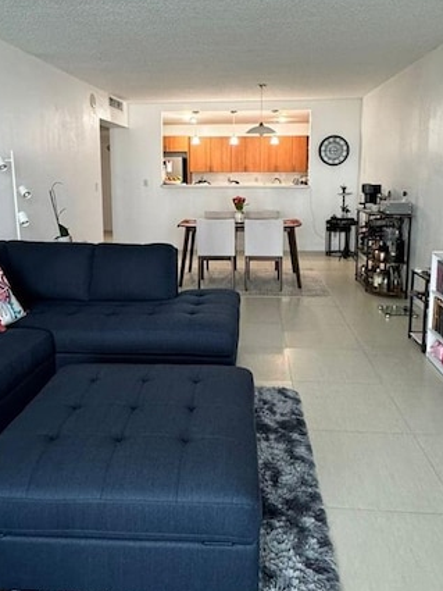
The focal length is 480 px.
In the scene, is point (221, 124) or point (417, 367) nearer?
point (417, 367)

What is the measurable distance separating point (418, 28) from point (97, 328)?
314 centimetres

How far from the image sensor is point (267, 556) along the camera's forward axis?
70.9 inches

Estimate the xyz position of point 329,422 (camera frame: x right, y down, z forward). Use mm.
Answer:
(575, 646, 2696)

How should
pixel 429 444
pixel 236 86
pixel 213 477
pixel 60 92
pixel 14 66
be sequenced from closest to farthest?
pixel 213 477
pixel 429 444
pixel 14 66
pixel 60 92
pixel 236 86

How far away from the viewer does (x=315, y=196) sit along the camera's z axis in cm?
738

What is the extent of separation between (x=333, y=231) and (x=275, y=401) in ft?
16.2

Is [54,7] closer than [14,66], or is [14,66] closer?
[54,7]

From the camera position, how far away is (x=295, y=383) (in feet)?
10.4

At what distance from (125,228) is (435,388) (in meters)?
5.84

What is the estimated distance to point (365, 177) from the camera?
6882 mm

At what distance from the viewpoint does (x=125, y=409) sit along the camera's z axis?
1900 millimetres

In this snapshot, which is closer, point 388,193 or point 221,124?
point 388,193

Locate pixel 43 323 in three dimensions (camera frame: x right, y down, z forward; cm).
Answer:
(-106, 14, 290)

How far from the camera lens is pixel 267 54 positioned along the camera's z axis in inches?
165

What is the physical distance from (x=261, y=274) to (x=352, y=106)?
9.98ft

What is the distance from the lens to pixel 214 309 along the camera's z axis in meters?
3.22

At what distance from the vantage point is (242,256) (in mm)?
7012

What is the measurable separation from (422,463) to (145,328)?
62.1 inches

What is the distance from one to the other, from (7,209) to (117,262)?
4.07 ft

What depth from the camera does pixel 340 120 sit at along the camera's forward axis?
7038 millimetres

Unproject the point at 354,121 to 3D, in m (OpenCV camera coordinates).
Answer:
(2.01, -2.65, 7.04)

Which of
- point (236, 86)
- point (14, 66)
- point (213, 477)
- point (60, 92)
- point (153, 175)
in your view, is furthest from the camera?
point (153, 175)
